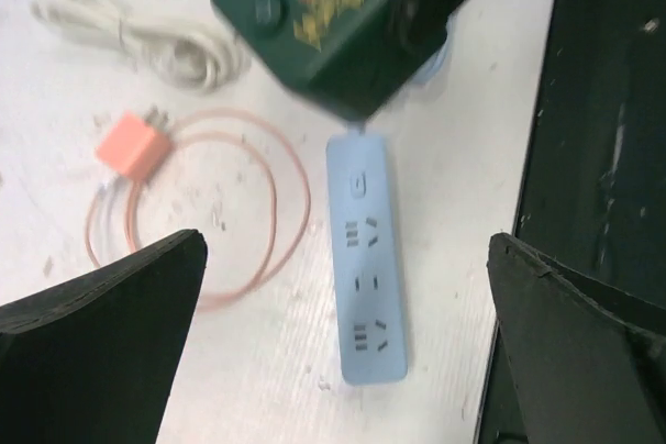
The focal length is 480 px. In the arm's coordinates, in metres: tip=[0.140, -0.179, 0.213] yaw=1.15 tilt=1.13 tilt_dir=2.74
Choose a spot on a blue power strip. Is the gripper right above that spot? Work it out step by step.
Blue power strip: at (368, 289)
Spot straight below the gripper: (369, 276)
Error right in the image ~ 0.000 m
Error up in the image ~ -0.009 m
Image right, in the arm's axes = (cos(yaw), sin(yaw)) = (cos(1.15), sin(1.15)) = (0.408, 0.913)
Image up, in the arm's axes = (-sin(yaw), cos(yaw)) = (-0.913, 0.408)
Move = error right * image right + error up * image up = 0.000 * (0.408, 0.913) + (-0.009) * (-0.913, 0.408) = (0.008, -0.004) m
New position = tip + move = (0.140, -0.179) + (0.008, -0.004) = (0.148, -0.183) m
Distance to move = sqrt(0.008**2 + (-0.004)**2) = 0.009 m
Lined up (within 0.02 m)? 0.009 < 0.02, so yes
